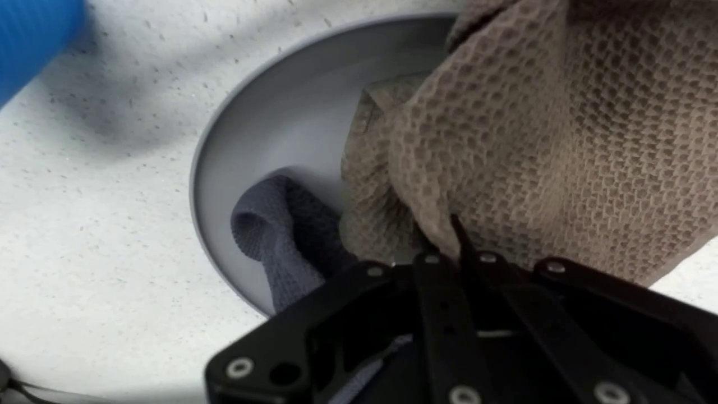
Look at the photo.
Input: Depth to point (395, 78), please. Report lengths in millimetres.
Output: About 181 millimetres
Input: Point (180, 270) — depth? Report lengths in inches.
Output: About 11.7 inches
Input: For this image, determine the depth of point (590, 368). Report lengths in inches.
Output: About 3.0 inches
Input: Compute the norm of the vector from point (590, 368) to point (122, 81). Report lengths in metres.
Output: About 0.220 metres
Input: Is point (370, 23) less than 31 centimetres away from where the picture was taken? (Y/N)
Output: Y
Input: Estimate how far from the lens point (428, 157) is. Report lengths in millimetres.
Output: About 138 millimetres
